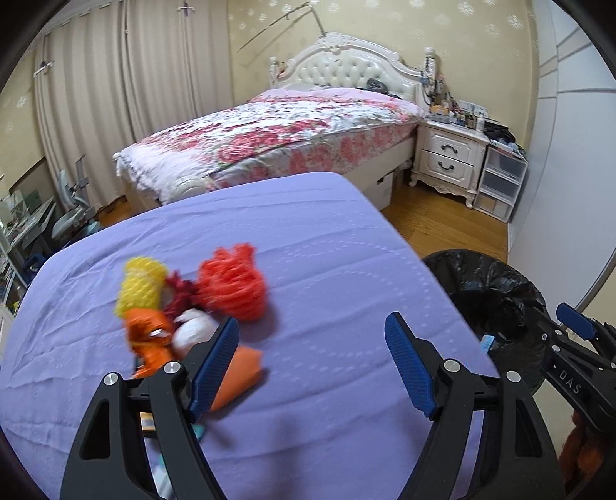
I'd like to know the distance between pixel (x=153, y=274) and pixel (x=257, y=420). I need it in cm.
about 16.5 centimeters
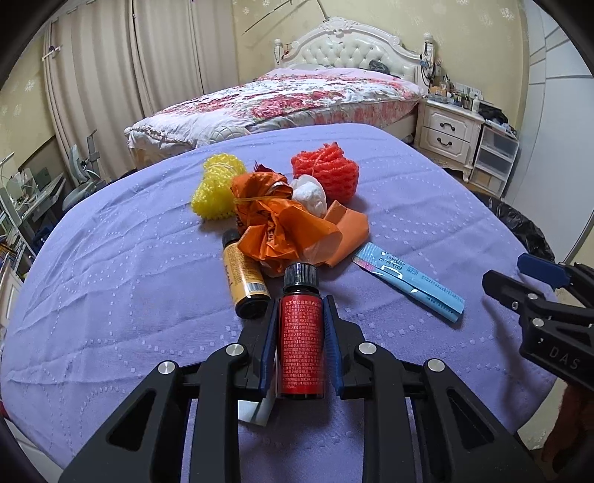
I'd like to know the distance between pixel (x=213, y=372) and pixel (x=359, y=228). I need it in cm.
about 14.3 centimeters
